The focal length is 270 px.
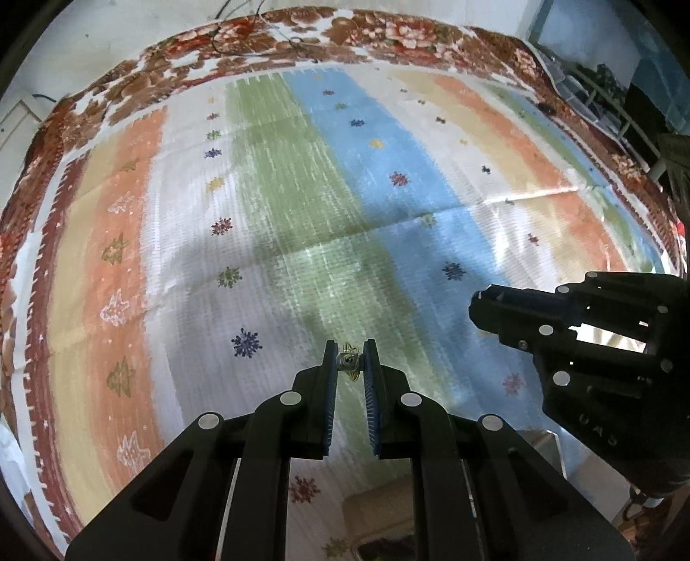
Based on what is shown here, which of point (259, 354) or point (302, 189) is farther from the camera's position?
point (302, 189)

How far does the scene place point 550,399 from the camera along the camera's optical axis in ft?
0.22

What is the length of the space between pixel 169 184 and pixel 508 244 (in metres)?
0.39

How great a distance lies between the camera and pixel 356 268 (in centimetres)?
22.2

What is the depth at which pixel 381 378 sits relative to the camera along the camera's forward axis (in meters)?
0.09

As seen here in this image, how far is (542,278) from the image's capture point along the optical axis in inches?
9.47

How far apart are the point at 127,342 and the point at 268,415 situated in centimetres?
19.6

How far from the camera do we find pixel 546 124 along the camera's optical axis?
18.41 inches

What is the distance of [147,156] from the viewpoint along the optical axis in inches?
10.13

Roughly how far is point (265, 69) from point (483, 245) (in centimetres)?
51.5

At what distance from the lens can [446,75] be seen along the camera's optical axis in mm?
467

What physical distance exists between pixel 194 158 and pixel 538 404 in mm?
457

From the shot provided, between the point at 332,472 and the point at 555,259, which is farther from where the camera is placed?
the point at 555,259

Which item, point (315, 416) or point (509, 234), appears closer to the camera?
point (315, 416)

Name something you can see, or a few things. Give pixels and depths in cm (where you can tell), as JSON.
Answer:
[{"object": "window", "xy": [604, 93]}, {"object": "small gold ornament", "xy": [348, 361], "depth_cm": 11.7}]

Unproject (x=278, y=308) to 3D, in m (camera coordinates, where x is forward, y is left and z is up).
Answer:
(0.200, 0.055, -0.018)

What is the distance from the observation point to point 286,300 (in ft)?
0.67

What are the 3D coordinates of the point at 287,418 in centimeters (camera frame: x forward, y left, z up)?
(7.1, 1.9, -4.0)
